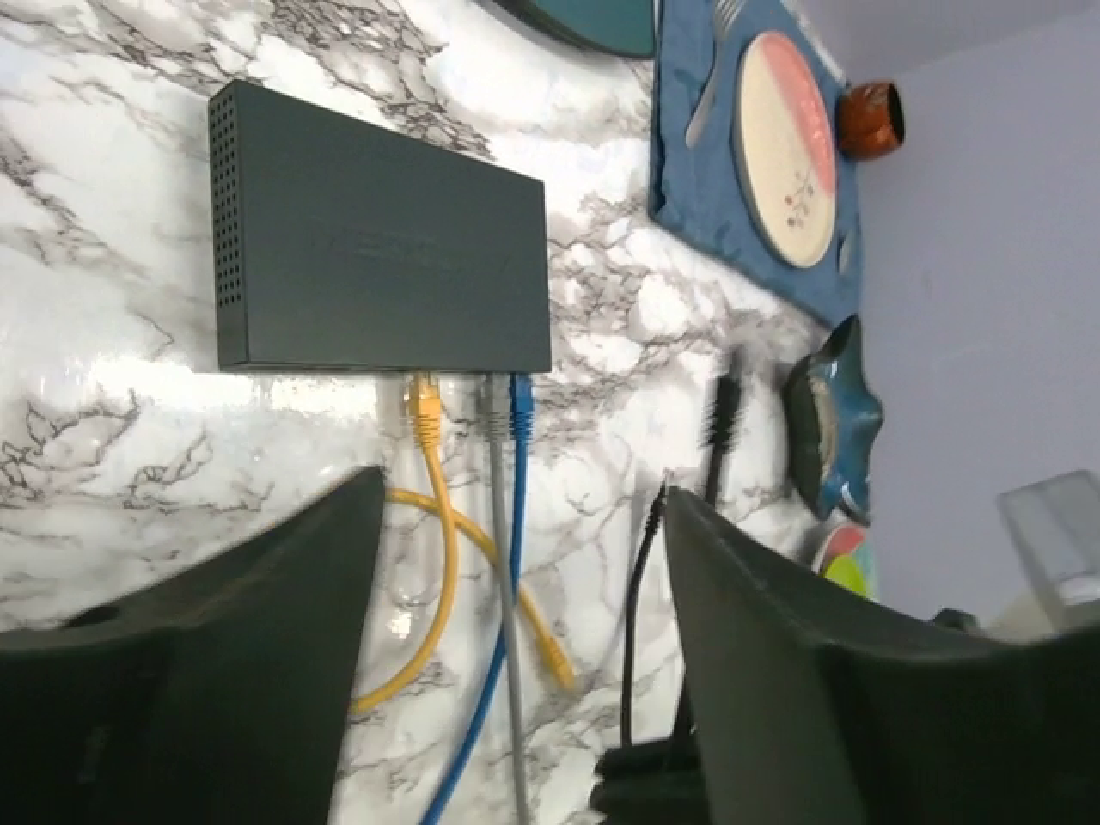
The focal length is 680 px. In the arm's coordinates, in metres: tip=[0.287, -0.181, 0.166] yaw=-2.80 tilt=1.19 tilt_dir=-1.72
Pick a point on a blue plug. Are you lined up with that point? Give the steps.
Blue plug: pixel (519, 397)
Going straight down, the gripper lands at: (226, 494)
Gap right in the picture ≈ 0.136 m
Gap up in the picture ≈ 0.046 m
Picture right, in the arm's axes = (cos(yaw), sin(yaw)) = (cos(-2.80), sin(-2.80)) = (-0.942, -0.335)
Picture up, in the arm's axes = (-sin(yaw), cos(yaw)) = (0.335, -0.942)
Move = gap right · picture right + gap up · picture up = 0.136 · (-0.942, -0.335) + 0.046 · (0.335, -0.942) = (-0.113, -0.089) m
Target = tip + move = (0.287, -0.181) + (-0.113, -0.089) = (0.174, -0.270) m
Distance to move = √((-0.113)² + (-0.089)²) = 0.144 m
Lined up (within 0.02 m)? 0.144 ≥ 0.02, so no
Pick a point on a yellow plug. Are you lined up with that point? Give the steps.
Yellow plug: pixel (423, 404)
Going straight down, the gripper lands at: (226, 494)
Gap right in the picture ≈ 0.076 m
Gap up in the picture ≈ 0.039 m
Picture right, in the arm's axes = (cos(yaw), sin(yaw)) = (cos(-2.80), sin(-2.80)) = (-0.942, -0.335)
Picture up, in the arm's axes = (-sin(yaw), cos(yaw)) = (0.335, -0.942)
Move = gap right · picture right + gap up · picture up = 0.076 · (-0.942, -0.335) + 0.039 · (0.335, -0.942) = (-0.059, -0.062) m
Target = tip + move = (0.287, -0.181) + (-0.059, -0.062) = (0.228, -0.243) m
Distance to move = √((-0.059)² + (-0.062)²) = 0.086 m
Lined up (within 0.02 m)? 0.086 ≥ 0.02, so no
